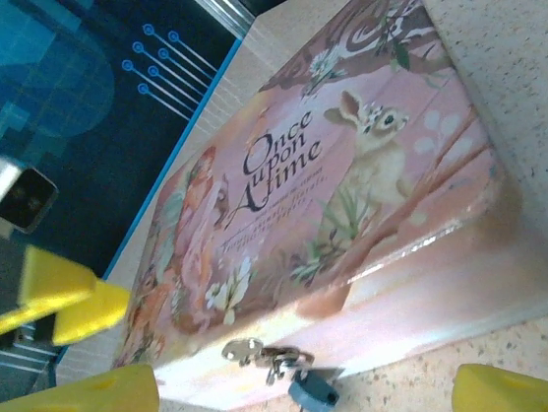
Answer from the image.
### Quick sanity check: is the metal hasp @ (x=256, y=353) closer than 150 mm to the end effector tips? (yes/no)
yes

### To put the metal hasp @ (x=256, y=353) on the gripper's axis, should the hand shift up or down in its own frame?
down

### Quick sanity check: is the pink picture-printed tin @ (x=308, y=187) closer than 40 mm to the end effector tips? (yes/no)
no

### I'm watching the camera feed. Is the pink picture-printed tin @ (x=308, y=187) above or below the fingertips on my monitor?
above

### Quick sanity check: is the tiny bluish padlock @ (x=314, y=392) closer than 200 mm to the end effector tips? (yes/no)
yes

